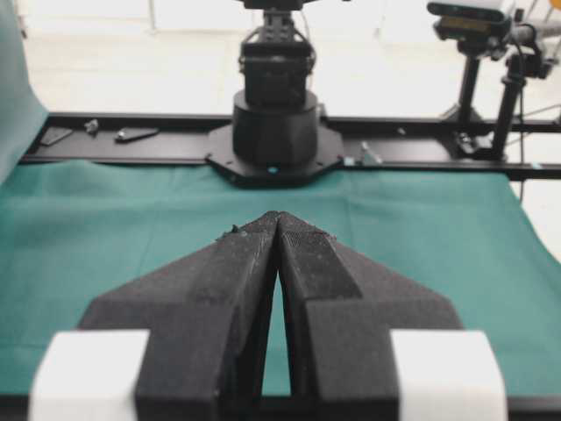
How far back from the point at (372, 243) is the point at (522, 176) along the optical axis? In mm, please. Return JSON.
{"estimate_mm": 174}

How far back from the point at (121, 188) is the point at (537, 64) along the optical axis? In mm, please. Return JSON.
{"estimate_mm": 131}

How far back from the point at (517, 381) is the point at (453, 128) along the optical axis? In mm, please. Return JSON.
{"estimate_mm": 395}

